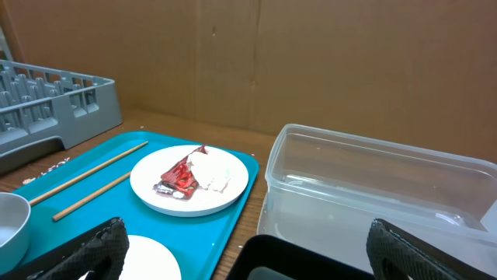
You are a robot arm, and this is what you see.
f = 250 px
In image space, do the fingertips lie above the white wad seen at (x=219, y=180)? no
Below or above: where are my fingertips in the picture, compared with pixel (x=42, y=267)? above
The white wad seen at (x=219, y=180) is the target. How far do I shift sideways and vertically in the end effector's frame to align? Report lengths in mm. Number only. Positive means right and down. [-46, 165]
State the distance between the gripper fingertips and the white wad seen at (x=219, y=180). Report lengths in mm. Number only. 327
